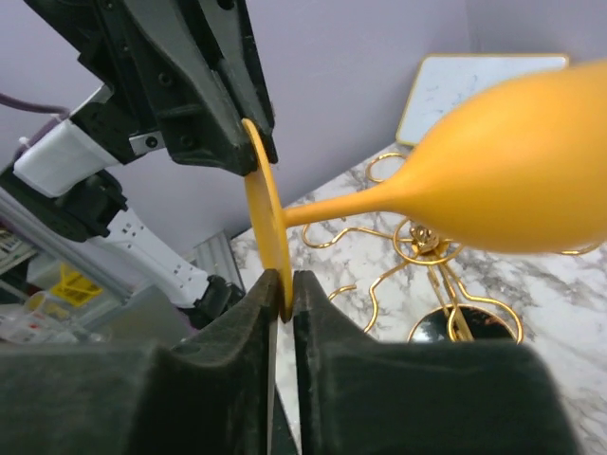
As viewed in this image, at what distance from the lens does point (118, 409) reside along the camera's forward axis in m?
0.030

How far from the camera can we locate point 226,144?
0.137 meters

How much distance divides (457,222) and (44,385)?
13.2cm

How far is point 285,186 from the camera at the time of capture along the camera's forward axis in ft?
3.069

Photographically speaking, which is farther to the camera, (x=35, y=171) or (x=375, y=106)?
(x=375, y=106)

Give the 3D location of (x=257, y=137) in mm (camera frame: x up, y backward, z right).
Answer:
(33, -135, -17)

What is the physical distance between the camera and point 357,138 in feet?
3.041

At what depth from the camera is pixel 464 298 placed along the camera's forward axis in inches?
23.51

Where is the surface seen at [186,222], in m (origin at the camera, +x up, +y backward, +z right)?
(0.017, -0.905, -0.288)

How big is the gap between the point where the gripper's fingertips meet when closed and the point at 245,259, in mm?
723

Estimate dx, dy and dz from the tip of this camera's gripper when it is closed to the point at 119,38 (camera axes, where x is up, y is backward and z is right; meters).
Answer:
(0.110, -0.028, -0.083)

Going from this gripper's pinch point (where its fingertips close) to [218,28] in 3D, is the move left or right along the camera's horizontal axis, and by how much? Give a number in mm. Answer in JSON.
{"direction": "left", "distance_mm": 29}

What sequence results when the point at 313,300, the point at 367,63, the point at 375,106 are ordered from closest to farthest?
1. the point at 313,300
2. the point at 367,63
3. the point at 375,106

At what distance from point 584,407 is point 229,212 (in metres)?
0.761

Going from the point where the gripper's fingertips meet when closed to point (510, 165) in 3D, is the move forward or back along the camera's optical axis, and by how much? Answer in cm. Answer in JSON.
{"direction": "back", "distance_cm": 2.8}

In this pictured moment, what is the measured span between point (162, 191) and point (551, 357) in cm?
77.6

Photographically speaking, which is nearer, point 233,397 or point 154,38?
point 233,397

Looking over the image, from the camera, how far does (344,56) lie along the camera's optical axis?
2.600 ft

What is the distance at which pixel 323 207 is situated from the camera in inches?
5.41

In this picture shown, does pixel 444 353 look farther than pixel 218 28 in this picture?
No

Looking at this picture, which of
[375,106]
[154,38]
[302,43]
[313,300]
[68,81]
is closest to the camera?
[313,300]

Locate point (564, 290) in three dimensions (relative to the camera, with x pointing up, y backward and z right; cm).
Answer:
(-9.1, -54.6, 38.4)

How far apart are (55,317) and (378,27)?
3.064ft

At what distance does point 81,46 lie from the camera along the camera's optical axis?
0.257 m

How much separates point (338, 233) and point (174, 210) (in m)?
0.388

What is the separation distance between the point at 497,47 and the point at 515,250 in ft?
2.816

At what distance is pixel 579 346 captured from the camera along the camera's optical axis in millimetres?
495
